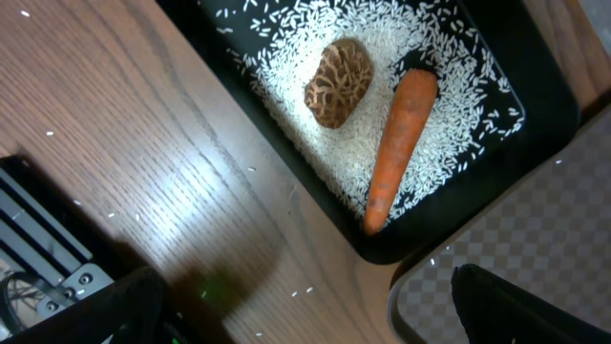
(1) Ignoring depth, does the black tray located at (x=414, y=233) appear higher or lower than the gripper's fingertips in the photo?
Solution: higher
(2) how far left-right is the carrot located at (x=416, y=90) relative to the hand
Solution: 78 millimetres right
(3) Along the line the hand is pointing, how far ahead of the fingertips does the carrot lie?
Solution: 153 millimetres
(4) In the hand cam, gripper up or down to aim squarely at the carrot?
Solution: up
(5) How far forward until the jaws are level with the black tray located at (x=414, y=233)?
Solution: 142 millimetres
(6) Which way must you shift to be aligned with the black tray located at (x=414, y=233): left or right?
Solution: right
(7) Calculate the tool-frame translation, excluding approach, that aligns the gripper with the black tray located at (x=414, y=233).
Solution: 91 millimetres right and 89 millimetres down
